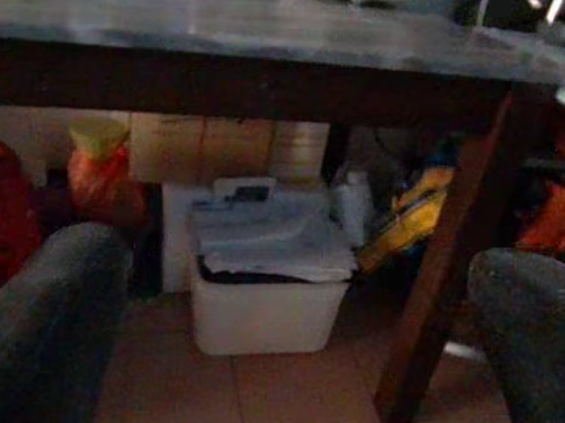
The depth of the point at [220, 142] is 1148 millimeters.
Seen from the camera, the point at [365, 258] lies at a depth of 1267 millimeters.
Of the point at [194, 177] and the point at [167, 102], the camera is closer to the point at [167, 102].
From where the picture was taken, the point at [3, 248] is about 767 millimeters away.
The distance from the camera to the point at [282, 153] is 1229 millimeters.
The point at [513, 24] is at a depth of 1097 millimeters.
